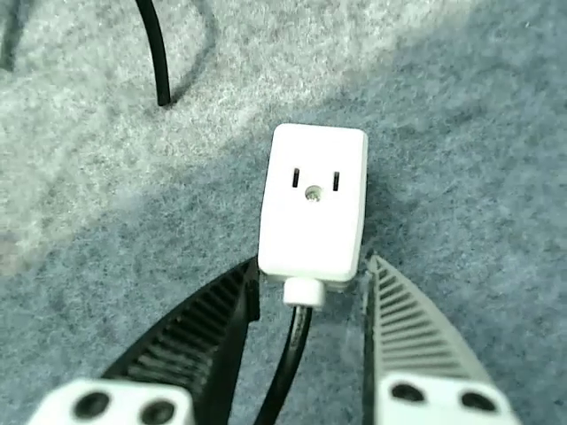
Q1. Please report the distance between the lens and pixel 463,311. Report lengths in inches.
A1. about 5.9 in

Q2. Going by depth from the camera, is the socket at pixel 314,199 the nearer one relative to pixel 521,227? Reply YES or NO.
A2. YES

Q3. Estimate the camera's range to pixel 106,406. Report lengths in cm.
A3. about 7.1 cm

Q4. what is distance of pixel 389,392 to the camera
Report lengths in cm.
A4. about 7.4 cm

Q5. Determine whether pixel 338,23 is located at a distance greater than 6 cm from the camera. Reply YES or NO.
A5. YES

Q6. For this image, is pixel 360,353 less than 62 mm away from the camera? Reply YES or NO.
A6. NO

